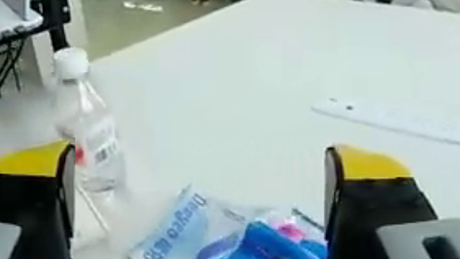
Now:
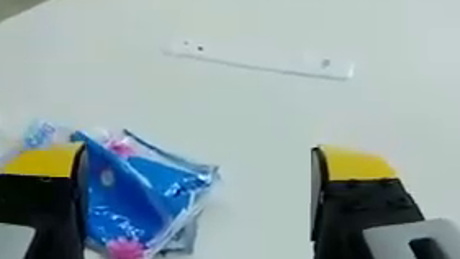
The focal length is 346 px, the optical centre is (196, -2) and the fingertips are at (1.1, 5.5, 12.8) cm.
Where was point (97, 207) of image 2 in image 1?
out of view
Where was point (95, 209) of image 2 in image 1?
out of view
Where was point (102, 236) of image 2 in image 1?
out of view
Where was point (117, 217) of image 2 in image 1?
out of view
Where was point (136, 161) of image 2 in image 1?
[313, 247]
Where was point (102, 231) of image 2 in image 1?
out of view
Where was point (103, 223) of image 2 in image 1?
out of view
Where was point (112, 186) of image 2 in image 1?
out of view
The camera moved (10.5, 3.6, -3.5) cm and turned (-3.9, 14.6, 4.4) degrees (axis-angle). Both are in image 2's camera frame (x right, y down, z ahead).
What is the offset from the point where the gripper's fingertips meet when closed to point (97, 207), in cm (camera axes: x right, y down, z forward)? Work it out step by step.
Same point in image 1: out of view, so can't triangulate
Depth by eye ~ 24.2 cm
Right of the camera ~ -8.3 cm
Down from the camera ~ 17.4 cm
From the fingertips = (right, down, depth) - fingertips = (-8.3, 17.4, 24.2) - (1.1, 5.5, 12.8) = (-9.4, 11.9, 11.4) cm
Between the fingers? no
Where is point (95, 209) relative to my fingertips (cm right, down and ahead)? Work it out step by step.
Same point in image 1: out of view, so can't triangulate
Depth by eye ~ 24.1 cm
Right of the camera ~ -8.5 cm
Down from the camera ~ 17.6 cm
From the fingertips = (right, down, depth) - fingertips = (-8.5, 17.6, 24.1) - (1.1, 5.5, 12.8) = (-9.6, 12.1, 11.3) cm
Between the fingers? no
